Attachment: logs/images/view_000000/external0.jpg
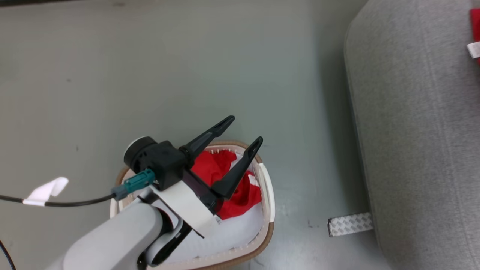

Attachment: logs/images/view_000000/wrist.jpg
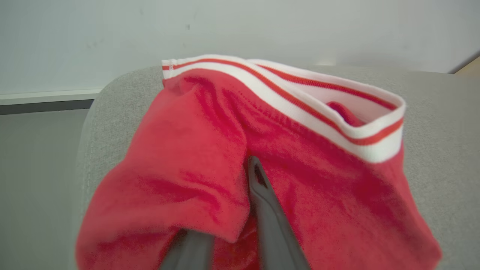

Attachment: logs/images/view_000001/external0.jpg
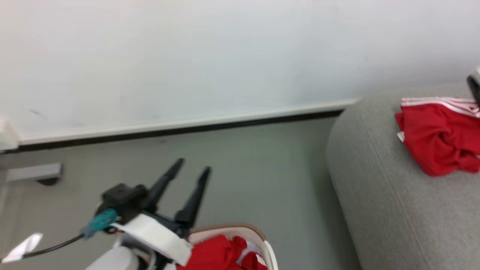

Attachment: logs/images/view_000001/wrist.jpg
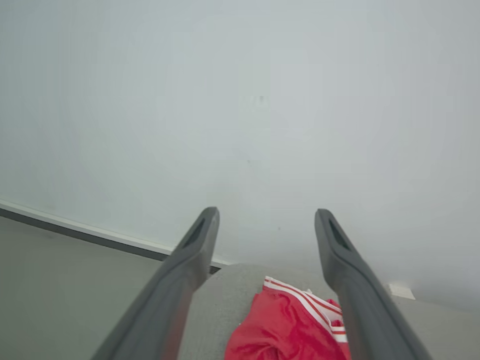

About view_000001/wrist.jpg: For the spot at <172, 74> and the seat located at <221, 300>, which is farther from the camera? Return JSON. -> {"result": "spot at <172, 74>"}
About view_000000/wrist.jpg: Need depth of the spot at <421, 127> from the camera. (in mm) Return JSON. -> {"result_mm": 194}
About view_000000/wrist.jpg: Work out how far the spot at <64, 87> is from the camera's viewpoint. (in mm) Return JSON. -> {"result_mm": 442}
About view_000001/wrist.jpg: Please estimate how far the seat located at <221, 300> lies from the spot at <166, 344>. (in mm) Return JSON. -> {"result_mm": 379}
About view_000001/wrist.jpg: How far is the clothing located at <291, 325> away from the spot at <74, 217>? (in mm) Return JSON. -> {"result_mm": 765}
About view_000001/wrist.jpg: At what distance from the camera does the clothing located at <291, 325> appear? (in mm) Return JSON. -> {"result_mm": 280}
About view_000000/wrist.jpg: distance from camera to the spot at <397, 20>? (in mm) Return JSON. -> {"result_mm": 421}
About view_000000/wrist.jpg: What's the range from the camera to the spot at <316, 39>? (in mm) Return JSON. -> {"result_mm": 452}
